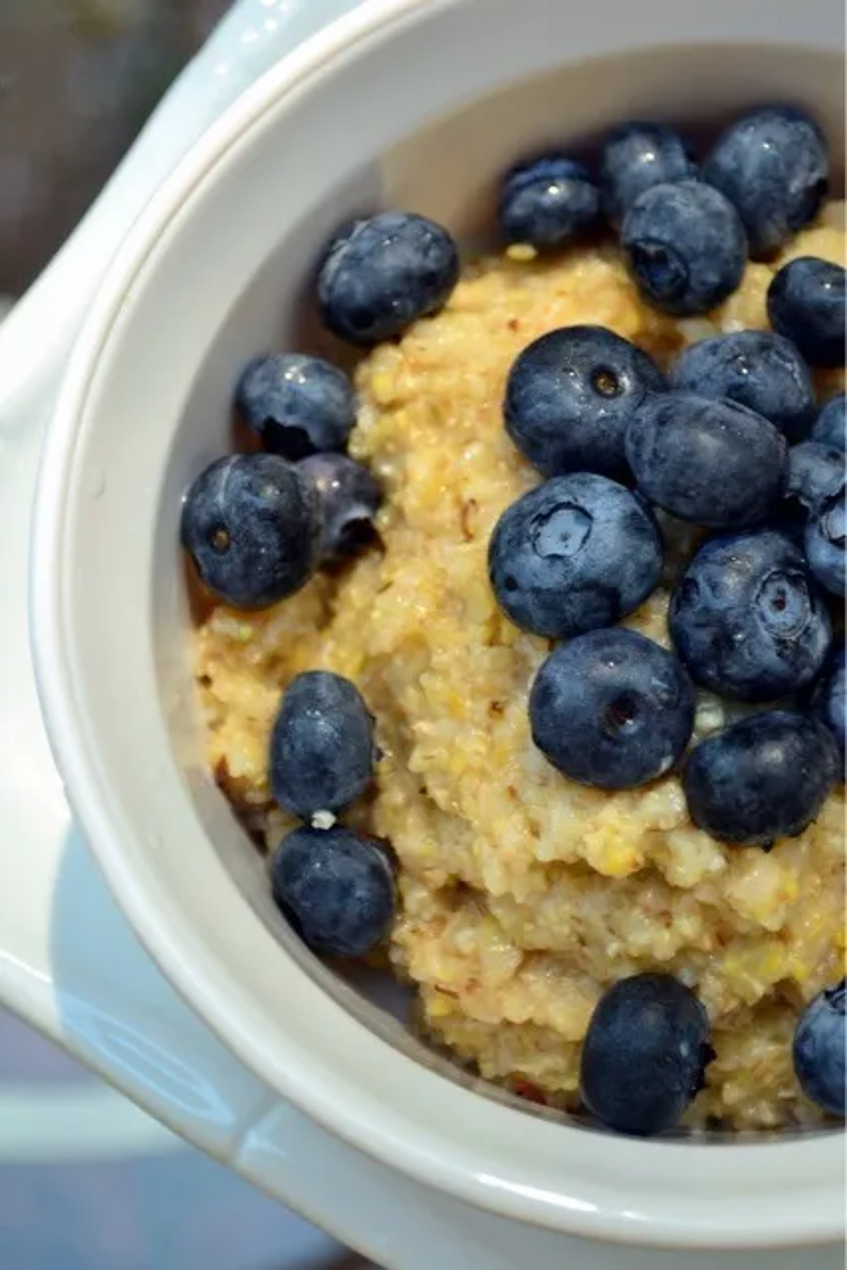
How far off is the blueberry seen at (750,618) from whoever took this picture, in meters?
0.192 meters
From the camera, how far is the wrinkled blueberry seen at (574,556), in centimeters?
19.3 centimeters
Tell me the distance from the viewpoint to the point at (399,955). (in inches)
8.3 inches
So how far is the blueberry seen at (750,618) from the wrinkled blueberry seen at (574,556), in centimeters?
1.6 centimeters
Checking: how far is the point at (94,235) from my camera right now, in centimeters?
22.6 centimeters
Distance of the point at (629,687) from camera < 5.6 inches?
No
